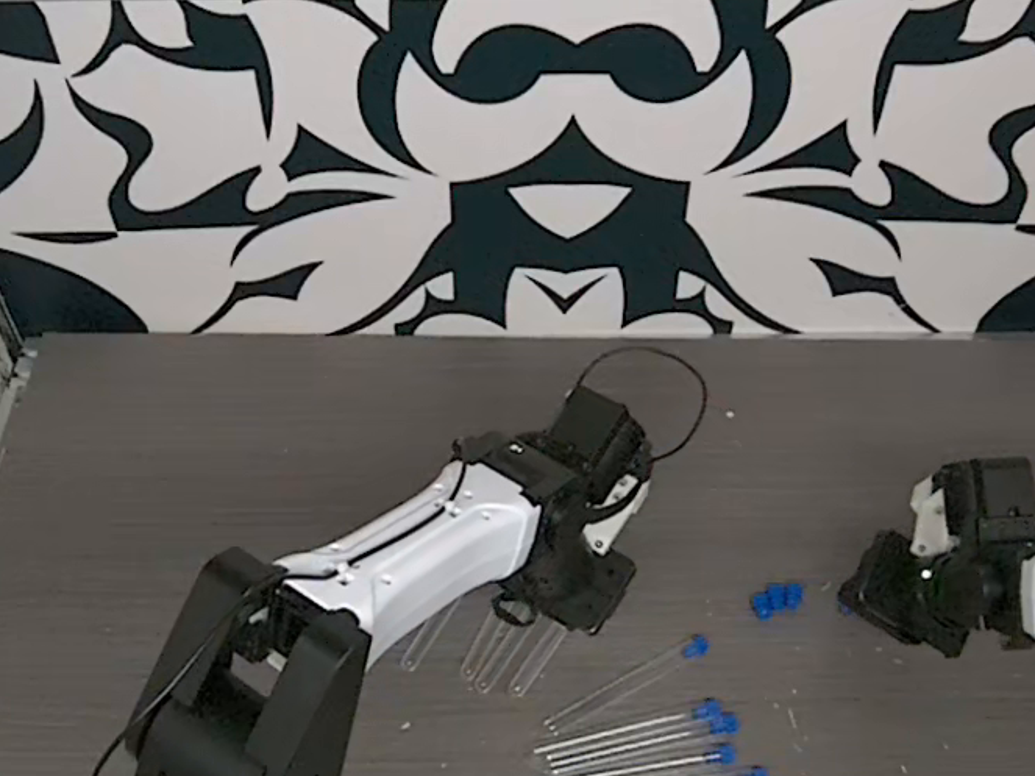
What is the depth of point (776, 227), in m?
1.20
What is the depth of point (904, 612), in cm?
91.6
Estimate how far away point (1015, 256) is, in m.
1.21
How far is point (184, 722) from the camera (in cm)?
57.1
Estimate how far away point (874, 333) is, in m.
1.30
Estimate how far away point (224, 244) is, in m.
1.19
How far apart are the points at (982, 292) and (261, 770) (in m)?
0.99
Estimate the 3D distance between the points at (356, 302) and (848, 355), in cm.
52.4
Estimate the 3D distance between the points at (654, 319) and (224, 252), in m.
0.45
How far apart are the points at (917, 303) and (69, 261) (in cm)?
89.5
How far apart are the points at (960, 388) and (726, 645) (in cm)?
46.5
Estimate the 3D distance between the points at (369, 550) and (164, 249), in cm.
69.5
